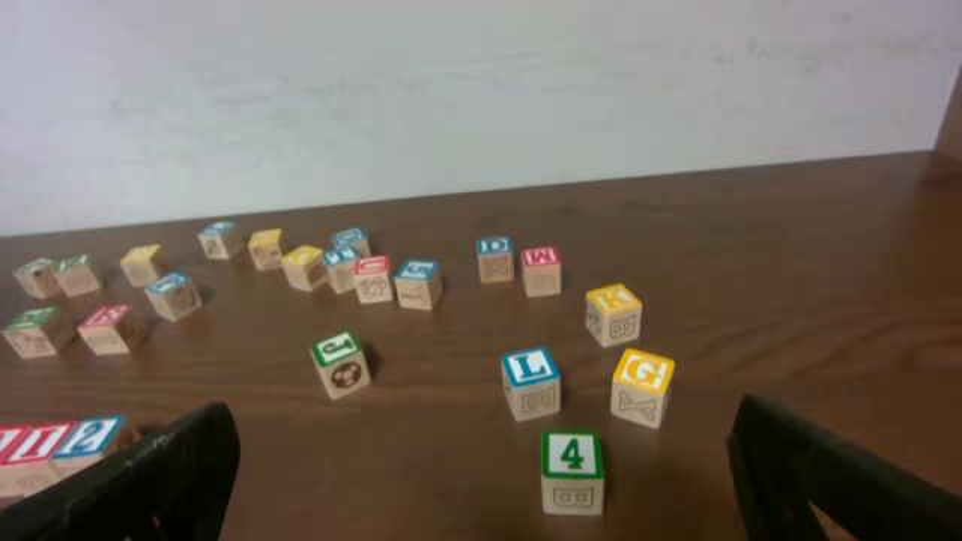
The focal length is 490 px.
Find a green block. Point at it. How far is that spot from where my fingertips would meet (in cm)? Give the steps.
Where the fingertips would meet: pixel (475, 447), depth ~ 9.5 cm
Green block: pixel (341, 344), depth ~ 33.8 cm
Forward = object depth - fingertip depth = 33.8 - 9.5 = 24.3 cm
Right of the fingertips ~ -9.3 cm
Down from the fingertips ~ 1.8 cm
Total distance = sqrt(forward**2 + right**2 + down**2) = sqrt(24.3**2 + (-9.3)**2 + 1.8**2) = 26.1 cm
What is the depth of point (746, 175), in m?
0.590
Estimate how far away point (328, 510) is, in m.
0.267
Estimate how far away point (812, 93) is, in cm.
57.2
